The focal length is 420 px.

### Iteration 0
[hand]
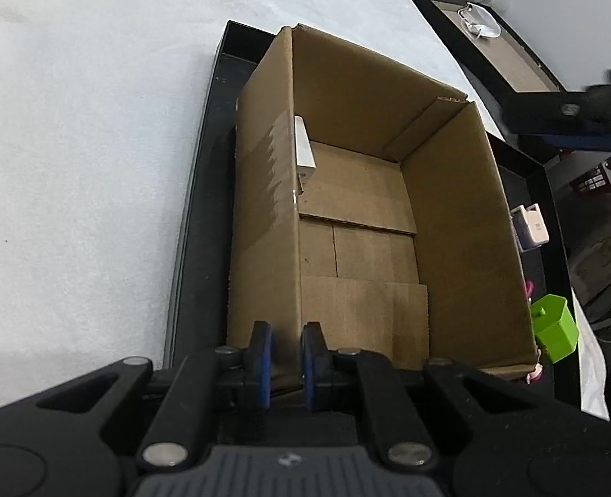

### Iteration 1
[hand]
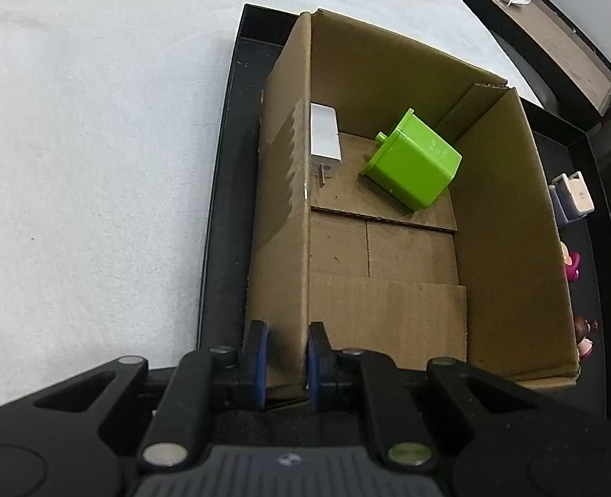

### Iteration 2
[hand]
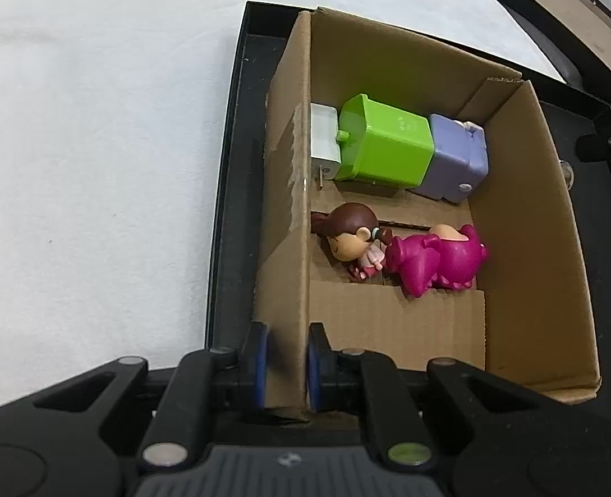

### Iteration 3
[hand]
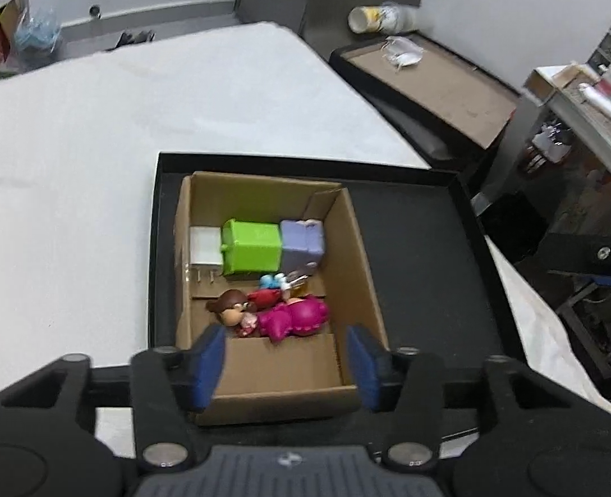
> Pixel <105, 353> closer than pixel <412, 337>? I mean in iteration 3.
Yes
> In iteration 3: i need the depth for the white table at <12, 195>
The depth is 405 millimeters.
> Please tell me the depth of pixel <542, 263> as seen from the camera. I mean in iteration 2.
Its depth is about 214 millimeters.
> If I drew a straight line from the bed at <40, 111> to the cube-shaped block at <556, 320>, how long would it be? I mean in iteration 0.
~466 millimeters
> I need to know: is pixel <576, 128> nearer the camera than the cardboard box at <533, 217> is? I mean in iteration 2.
No
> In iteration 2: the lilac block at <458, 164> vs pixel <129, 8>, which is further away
pixel <129, 8>
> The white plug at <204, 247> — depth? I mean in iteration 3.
About 403 millimeters.
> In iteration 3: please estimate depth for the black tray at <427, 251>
That's 524 millimeters.
